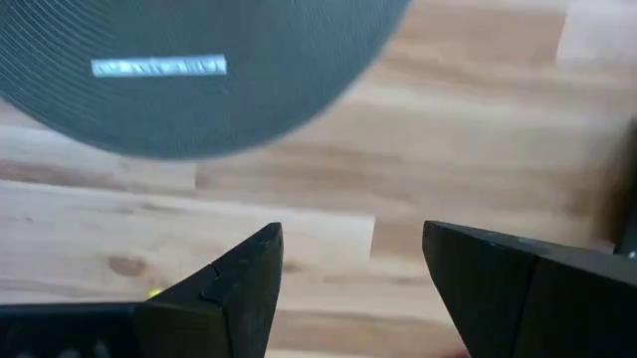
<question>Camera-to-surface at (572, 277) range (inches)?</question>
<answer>Approximately 2.1 in.</answer>
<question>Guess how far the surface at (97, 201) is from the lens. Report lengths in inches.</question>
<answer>I'd estimate 10.2 in.</answer>
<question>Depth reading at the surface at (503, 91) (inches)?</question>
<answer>It's about 9.4 in away.</answer>
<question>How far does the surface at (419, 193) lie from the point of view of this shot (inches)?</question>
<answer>Its depth is about 10.0 in.</answer>
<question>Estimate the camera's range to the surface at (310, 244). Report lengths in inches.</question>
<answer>10.4 in, roughly.</answer>
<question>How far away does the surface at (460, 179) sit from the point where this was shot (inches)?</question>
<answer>Estimated at 9.9 in.</answer>
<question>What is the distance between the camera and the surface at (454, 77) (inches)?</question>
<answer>The camera is 9.3 in from the surface at (454, 77).</answer>
